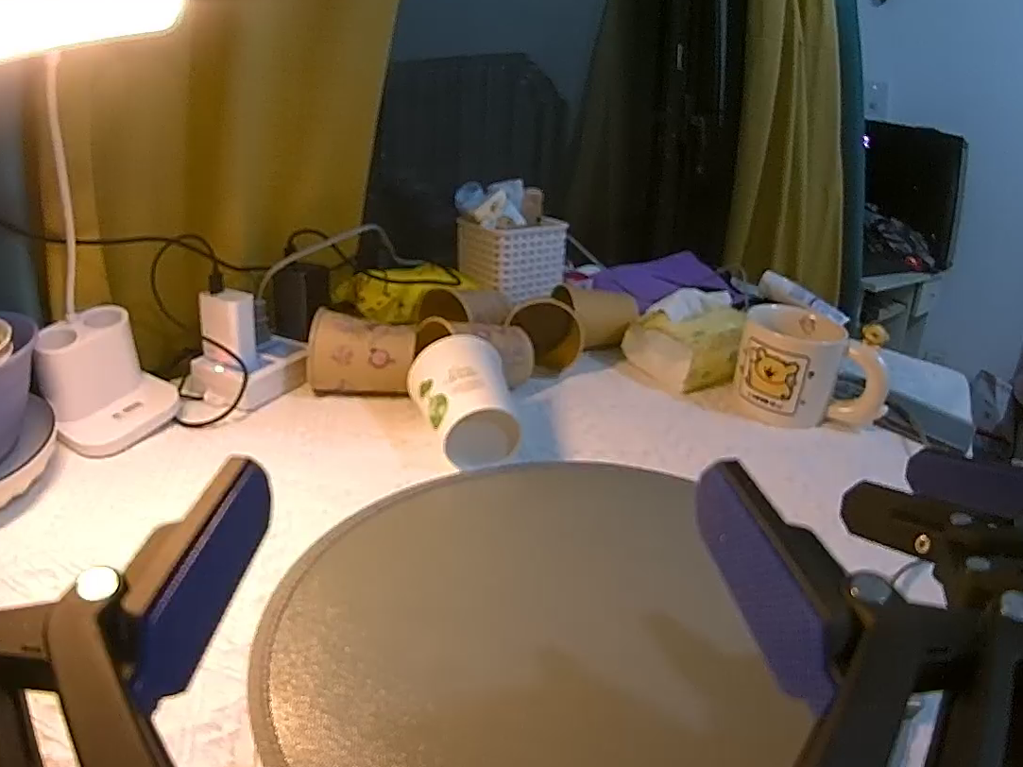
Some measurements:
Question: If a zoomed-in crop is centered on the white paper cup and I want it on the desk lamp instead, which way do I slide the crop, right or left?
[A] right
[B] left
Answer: [B]

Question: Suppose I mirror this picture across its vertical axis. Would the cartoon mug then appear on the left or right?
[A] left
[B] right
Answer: [A]

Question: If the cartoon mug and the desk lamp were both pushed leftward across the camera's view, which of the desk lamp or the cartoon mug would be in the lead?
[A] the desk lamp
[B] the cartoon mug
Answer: [A]

